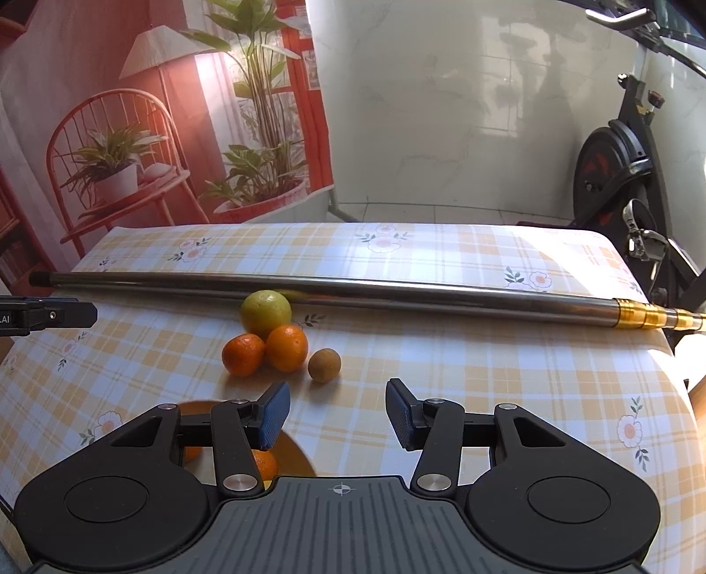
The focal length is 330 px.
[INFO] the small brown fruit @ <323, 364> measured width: 1.1 inches
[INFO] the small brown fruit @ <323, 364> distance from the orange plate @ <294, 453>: 3.0 inches
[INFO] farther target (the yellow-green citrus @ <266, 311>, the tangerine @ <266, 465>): the yellow-green citrus
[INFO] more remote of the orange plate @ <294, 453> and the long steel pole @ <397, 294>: the long steel pole
